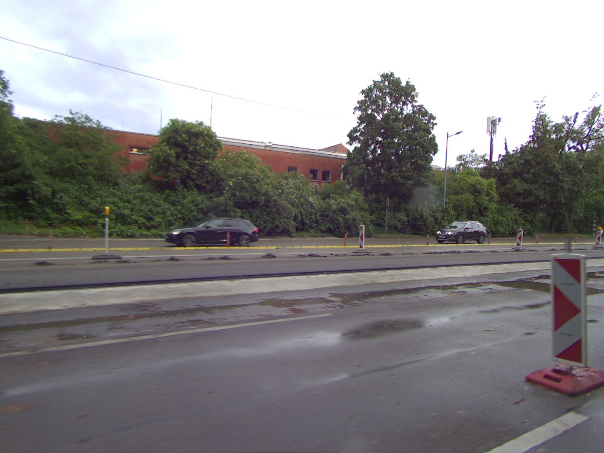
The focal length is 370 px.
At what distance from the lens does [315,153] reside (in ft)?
127

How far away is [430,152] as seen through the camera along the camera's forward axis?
116 feet

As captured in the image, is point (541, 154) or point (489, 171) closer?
point (541, 154)

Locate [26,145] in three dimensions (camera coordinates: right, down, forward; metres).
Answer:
(-17.30, -4.88, 22.48)

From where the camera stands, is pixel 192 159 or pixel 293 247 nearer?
pixel 293 247

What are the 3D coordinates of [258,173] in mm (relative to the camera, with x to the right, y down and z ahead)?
(-3120, -3661, 26534)

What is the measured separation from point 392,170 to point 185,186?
56.7ft

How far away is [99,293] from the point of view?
7.07 m

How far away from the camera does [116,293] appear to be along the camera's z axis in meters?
7.08

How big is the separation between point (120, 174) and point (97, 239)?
8.70m

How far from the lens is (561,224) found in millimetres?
51144

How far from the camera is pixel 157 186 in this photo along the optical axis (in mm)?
28680

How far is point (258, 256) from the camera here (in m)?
13.2

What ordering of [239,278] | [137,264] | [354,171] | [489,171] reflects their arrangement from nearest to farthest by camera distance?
[239,278] → [137,264] → [354,171] → [489,171]

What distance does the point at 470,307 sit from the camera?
6.90 metres

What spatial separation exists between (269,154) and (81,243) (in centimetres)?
2242

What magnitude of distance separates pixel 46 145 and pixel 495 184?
4505cm

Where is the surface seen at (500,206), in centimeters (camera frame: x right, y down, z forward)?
(2204, -210, 4262)

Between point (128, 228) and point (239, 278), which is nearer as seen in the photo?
point (239, 278)

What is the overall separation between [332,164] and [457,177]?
1372cm

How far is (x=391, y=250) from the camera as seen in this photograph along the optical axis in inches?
721

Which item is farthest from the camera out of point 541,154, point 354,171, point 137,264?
point 541,154

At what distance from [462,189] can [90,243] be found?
1377 inches
